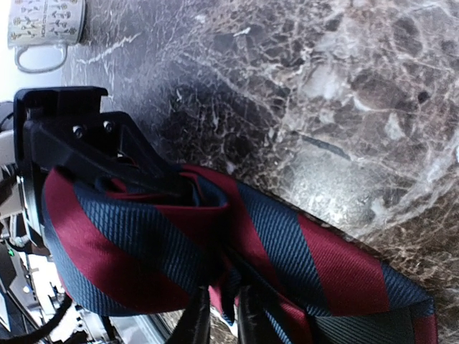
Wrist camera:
1. Teleop check: in the wrist view, should I jog up or down to line up with the patterned white mug, and how far? Tell me briefly.
0.175 meters up in the tool frame.
2. How far must you still advance to be level with the patterned white mug? Tell me briefly.
0.233 meters in the pointing direction.
3. In which lateral direction, left or right, does the patterned white mug sit relative to the gripper? Tell me briefly.
Left, I think.
